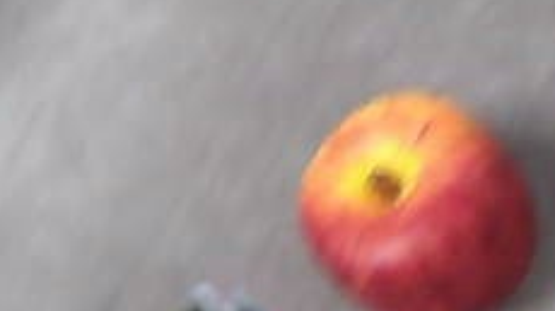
Please work out how wide the apple near (421, 206) is. Answer in a sentence.
Answer:
The apple near (421, 206) measures 7.5 cm across.
So how far away from us is the apple near (421, 206) in this picture? Answer in a sentence.
Answer:
The apple near (421, 206) lies at roughly 32.2 cm from the camera.
